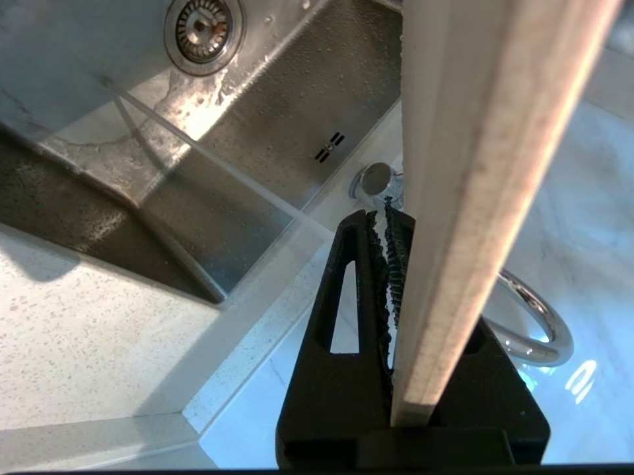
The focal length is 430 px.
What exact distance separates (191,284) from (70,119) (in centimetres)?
22.1

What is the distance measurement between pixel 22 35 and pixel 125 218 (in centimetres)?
21.8

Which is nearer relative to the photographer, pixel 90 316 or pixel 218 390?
pixel 90 316

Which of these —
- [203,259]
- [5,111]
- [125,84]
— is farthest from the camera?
[203,259]

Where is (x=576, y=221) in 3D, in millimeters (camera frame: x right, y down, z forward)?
(356, -22, 562)

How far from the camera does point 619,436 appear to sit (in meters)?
0.472

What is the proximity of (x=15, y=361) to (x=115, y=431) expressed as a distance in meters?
0.180

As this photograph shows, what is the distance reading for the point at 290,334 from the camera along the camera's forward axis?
23.82 inches

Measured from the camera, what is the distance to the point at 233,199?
1.927 feet

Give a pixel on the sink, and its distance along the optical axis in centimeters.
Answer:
(290,119), 60.3 centimeters

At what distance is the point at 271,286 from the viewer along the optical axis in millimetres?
582

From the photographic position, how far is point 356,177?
1.879 ft

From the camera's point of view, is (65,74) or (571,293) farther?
(571,293)

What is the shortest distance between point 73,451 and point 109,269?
0.611ft

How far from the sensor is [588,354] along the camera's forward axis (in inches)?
19.97

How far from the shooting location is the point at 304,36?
24.85 inches

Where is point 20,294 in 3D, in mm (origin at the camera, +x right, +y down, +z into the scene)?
(-199, 38, 297)

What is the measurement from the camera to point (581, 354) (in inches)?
20.01
